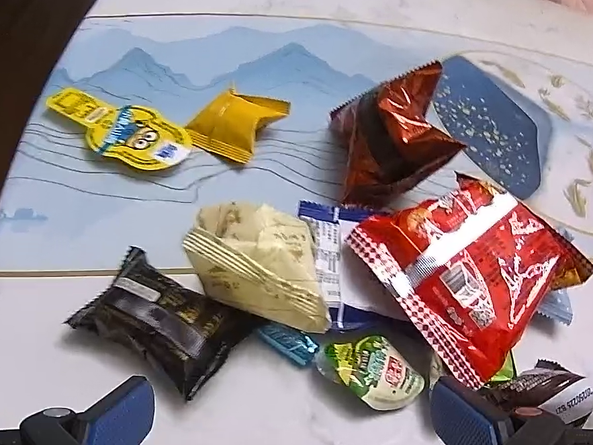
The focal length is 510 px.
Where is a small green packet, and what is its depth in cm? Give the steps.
Position in the image: (367, 366)
Endpoints: (333, 342), (415, 397)
Size in the image = sqrt((415 - 333)^2 + (397 - 342)^2) = 99 px
Physical size ≈ 4.8 cm
Distance from the camera = focal length * physical size / size in the image = 510 * 4.8 / 99 = 24.7 cm
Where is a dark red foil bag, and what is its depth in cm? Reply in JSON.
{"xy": [393, 147], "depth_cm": 26.9}
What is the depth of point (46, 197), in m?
0.281
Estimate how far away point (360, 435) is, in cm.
22.6
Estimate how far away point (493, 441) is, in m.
0.099
